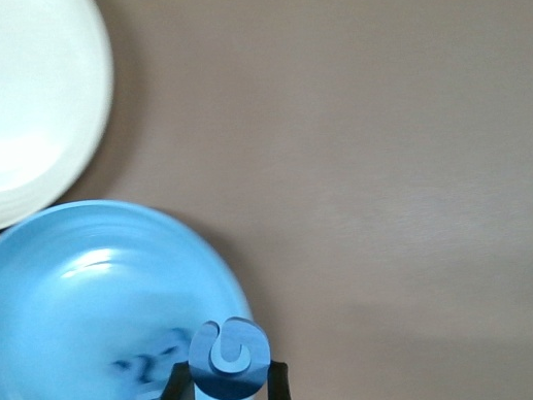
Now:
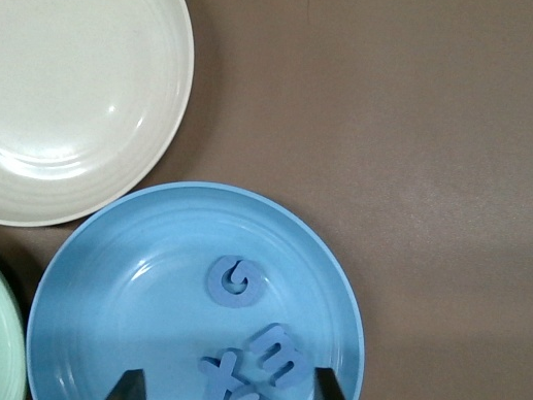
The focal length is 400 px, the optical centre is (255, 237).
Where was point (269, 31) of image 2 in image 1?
[190, 59]
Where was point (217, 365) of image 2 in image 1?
[127, 368]
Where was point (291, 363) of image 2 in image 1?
hidden
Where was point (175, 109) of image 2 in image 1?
[94, 132]
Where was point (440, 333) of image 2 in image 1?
[337, 347]
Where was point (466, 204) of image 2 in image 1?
[366, 229]
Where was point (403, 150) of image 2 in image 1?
[310, 175]
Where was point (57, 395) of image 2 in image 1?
out of view
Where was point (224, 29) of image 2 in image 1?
[148, 56]
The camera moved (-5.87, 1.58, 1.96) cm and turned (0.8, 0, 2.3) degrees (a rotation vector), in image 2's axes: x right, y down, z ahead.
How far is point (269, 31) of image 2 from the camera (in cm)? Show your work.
Match in image 1: (190, 59)
Lens distortion: small
Corrected for the turn = (190, 59) rotated by (-0.8, 0, -2.3) degrees = (183, 68)
Disparity in x = 183 - 269 = -86 px
Pixels from centre = 183 - 255 = -72 px
Depth = (focal length * move right - pixels from centre * move ahead) / disparity = (400 * (-5.87) - (-72) * 1.96) / (-86) = (-2348 - (-141.12)) / (-86) = -2206.88 / (-86) = 25.7 cm
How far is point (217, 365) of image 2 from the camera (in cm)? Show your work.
Match in image 1: (127, 368)
Lens distortion: small
Corrected for the turn = (127, 368) rotated by (-0.8, 0, -2.3) degrees = (132, 379)
Disparity in x = 132 - 217 = -85 px
Pixels from centre = 132 - 255 = -123 px
Depth = (focal length * move right - pixels from centre * move ahead) / disparity = (400 * (-5.87) - (-123) * 1.96) / (-85) = (-2348 - (-241.08)) / (-85) = -2106.92 / (-85) = 24.8 cm
